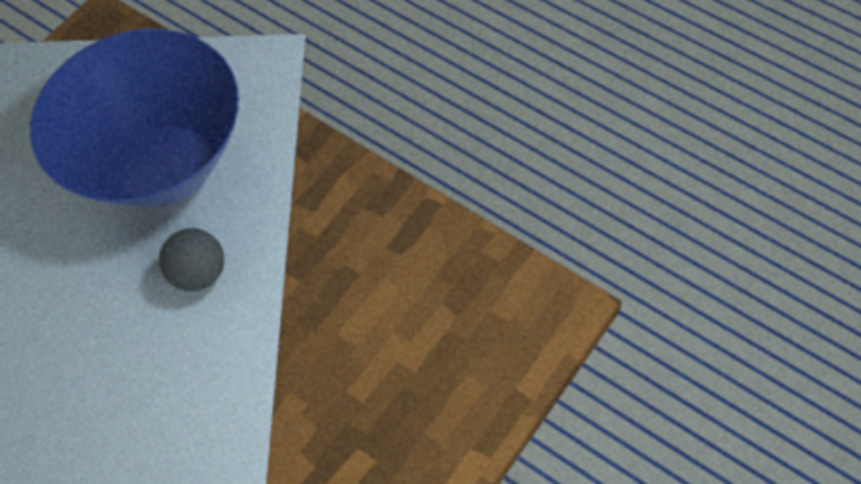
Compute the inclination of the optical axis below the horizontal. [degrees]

62

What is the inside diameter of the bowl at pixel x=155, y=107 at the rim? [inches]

7.2

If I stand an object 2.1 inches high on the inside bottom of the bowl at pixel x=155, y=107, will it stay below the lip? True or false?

True

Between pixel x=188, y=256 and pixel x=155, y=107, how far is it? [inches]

7.7

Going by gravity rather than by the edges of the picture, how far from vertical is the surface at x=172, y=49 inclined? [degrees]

25

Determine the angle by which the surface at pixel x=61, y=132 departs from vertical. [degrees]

27

